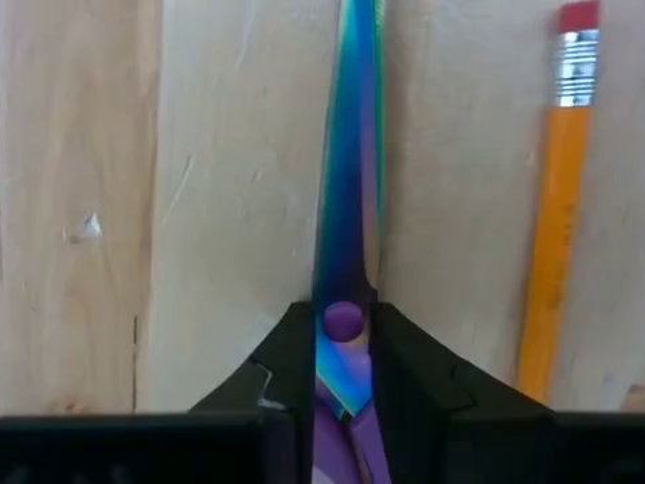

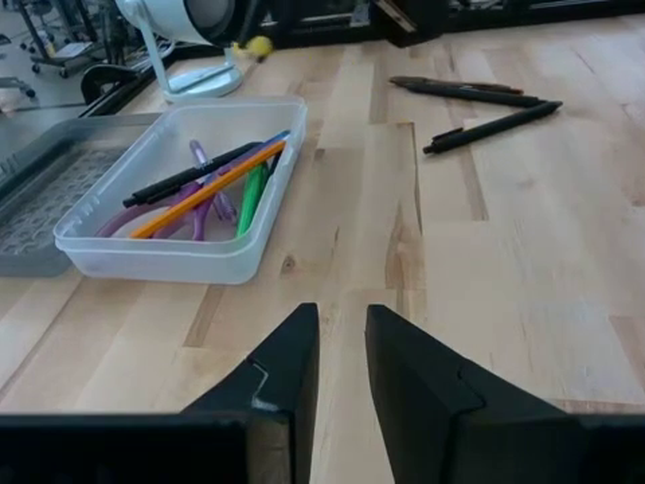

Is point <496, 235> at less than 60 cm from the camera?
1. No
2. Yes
2.
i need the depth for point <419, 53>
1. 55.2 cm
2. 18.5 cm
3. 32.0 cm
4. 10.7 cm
1.
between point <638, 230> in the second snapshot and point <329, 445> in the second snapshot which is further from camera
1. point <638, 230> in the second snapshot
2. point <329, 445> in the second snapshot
1.
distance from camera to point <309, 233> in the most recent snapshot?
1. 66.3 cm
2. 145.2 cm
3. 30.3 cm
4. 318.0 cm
3.
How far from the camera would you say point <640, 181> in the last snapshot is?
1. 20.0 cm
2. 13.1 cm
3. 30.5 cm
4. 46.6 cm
3.
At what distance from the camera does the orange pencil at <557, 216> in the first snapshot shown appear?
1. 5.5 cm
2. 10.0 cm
2.
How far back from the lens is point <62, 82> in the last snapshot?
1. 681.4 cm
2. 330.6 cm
2.
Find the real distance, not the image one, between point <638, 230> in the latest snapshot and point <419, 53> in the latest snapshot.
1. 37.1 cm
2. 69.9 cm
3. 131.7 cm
1.
